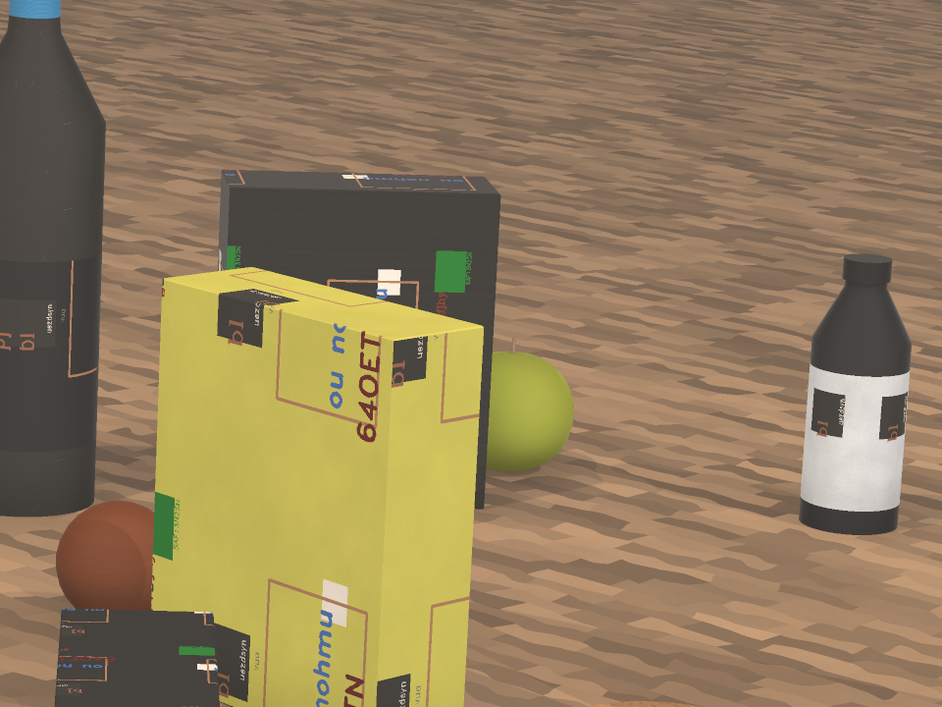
Tell me if the bottle @ column 857, row 407 is farther away than the surface at column 204, row 264. Reply YES or NO. Answer: NO.
Which object, the surface at column 502, row 64 or the box @ column 317, row 488, has more distance to the camera? Answer: The surface at column 502, row 64.
Work out how far the bottle @ column 857, row 407 is from the box @ column 317, row 488. Answer: 1.8 ft.
Find the distance between the ball @ column 108, row 558 and the surface at column 197, row 649. Answer: 0.8 ft.
Which has the larger depth value, the surface at column 143, row 498 or the ball @ column 108, row 558? Answer: The surface at column 143, row 498.
